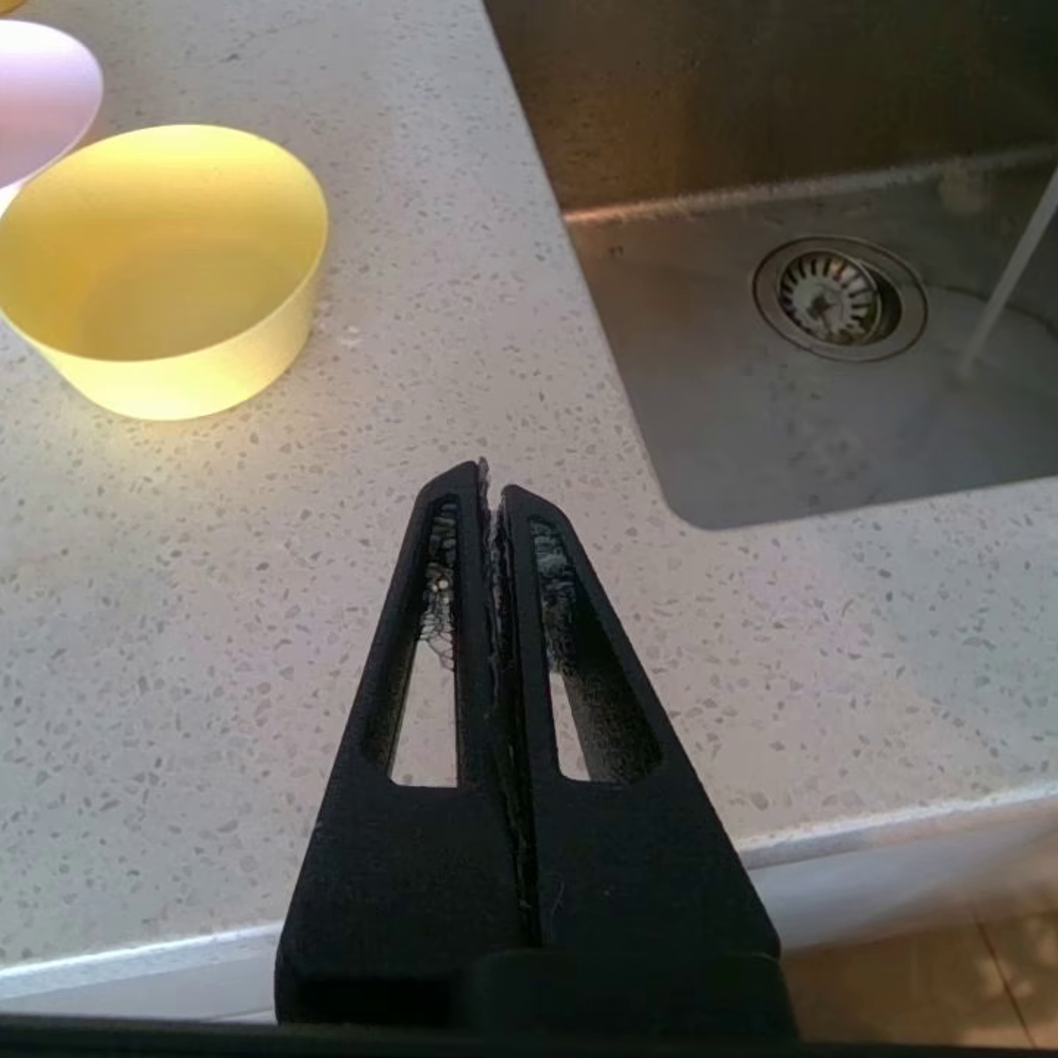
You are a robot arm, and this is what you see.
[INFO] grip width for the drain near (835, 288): 11.4 centimeters.
